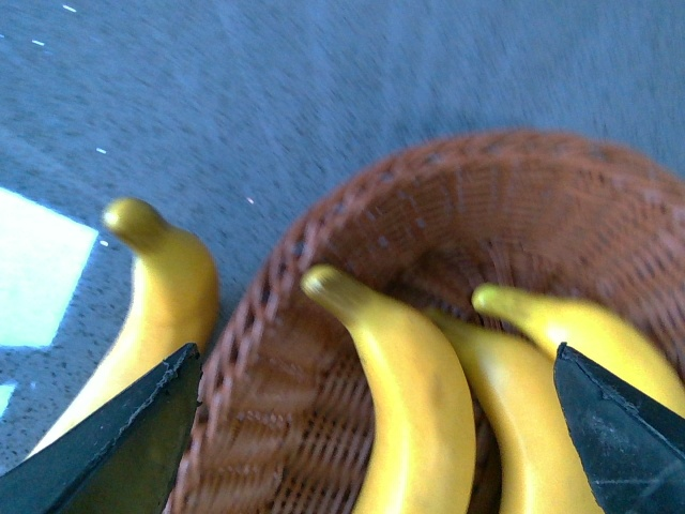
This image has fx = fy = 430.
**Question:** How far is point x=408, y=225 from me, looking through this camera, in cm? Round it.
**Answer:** 21

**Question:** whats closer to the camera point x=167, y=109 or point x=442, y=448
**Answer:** point x=442, y=448

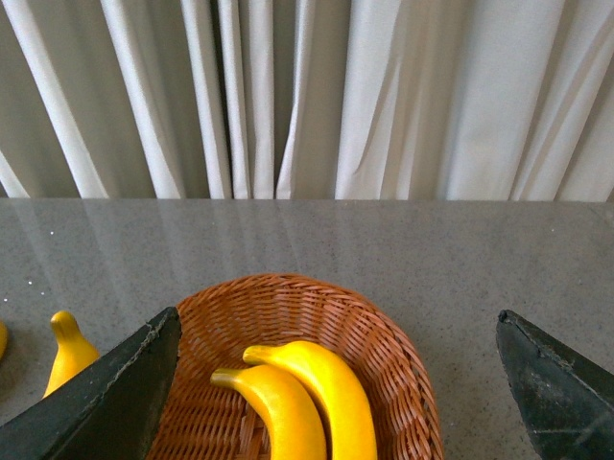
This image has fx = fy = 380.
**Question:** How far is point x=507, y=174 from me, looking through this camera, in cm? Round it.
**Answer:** 60

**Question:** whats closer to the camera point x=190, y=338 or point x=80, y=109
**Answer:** point x=190, y=338

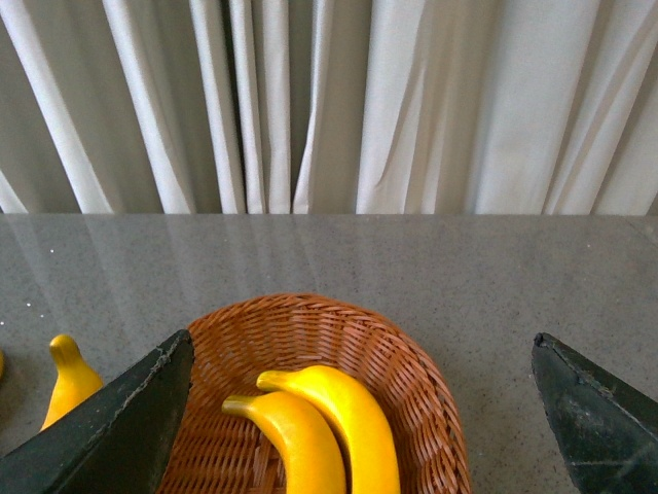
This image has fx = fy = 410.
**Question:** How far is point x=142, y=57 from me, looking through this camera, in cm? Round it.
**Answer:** 52

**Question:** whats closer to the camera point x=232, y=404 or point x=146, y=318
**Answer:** point x=232, y=404

